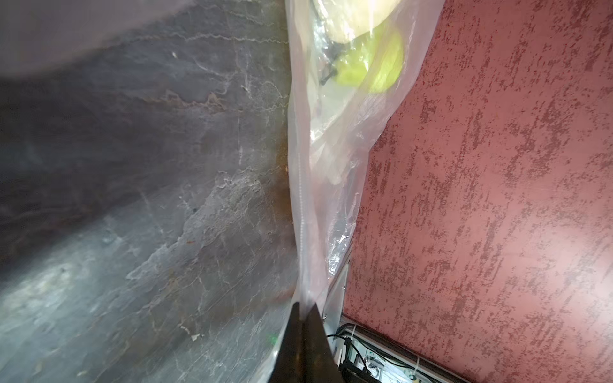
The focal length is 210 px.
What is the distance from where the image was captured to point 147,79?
9.0cm

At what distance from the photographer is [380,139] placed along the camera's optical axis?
481mm

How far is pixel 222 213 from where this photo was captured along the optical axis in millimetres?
144

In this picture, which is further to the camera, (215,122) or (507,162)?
(507,162)

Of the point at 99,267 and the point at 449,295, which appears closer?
the point at 99,267

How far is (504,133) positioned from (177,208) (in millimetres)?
507

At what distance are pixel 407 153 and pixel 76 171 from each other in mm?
495

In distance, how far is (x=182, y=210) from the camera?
0.118 metres

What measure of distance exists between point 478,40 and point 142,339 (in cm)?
54.6

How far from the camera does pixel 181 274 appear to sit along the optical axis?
12.6 centimetres

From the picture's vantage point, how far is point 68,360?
0.286 feet

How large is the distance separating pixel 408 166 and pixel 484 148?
0.130m

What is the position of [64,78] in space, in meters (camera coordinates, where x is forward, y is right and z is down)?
(0.070, -0.078, -0.034)

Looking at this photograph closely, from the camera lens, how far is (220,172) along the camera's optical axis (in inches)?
5.33

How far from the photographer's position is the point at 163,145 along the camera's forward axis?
0.101m

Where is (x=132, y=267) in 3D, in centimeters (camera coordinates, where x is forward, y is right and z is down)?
(10.1, -8.1, 3.4)

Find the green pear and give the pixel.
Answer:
(374, 66)

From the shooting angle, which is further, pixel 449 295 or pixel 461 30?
pixel 449 295
